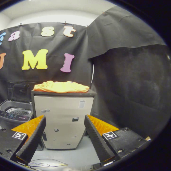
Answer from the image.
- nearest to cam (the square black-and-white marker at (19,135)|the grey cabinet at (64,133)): The square black-and-white marker.
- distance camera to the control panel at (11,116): 296 mm.
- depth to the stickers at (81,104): 440 mm.
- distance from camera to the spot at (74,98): 416 mm.
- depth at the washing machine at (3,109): 357 mm.
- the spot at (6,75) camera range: 634 mm.
